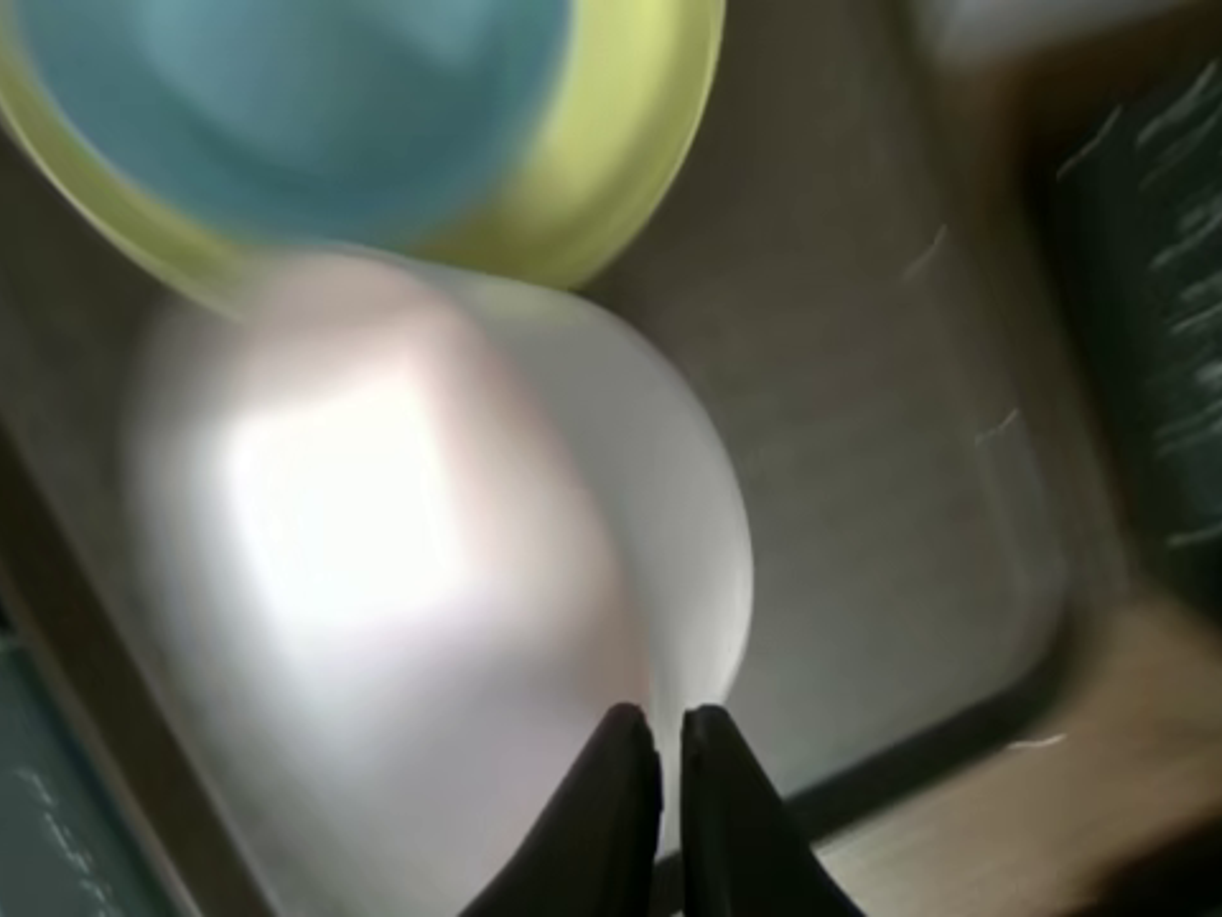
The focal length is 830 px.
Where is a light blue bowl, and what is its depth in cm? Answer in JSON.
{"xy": [319, 118], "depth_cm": 22.2}
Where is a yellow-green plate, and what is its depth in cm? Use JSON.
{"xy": [566, 212], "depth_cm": 23.3}
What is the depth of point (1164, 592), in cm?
31.0
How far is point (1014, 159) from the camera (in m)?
0.273
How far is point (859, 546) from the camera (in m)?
0.278
